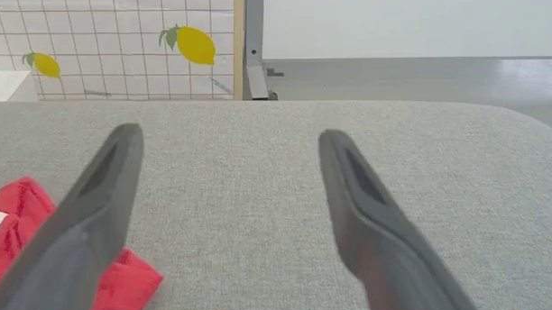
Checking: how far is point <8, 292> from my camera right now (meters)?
0.062 meters
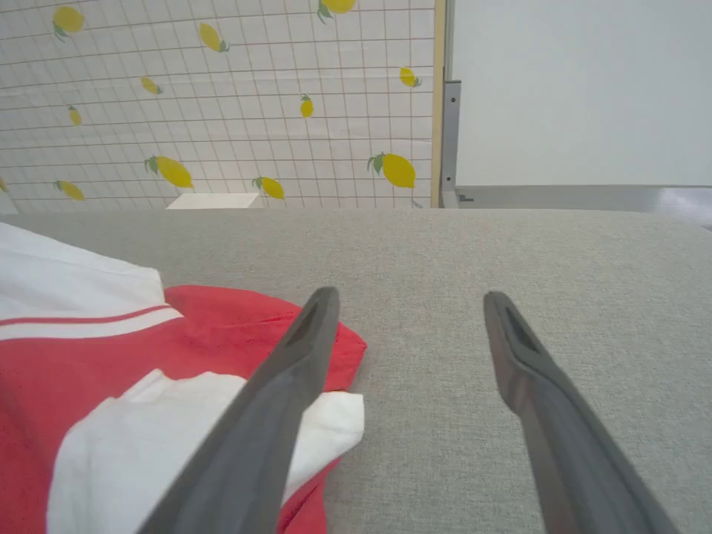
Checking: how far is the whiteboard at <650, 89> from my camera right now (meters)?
0.856 meters
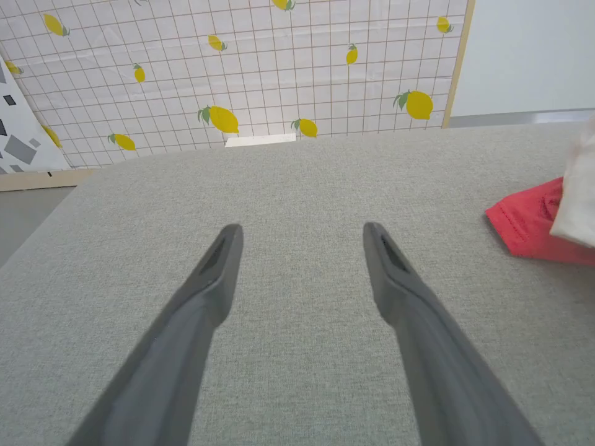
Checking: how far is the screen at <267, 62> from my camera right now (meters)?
0.818 meters
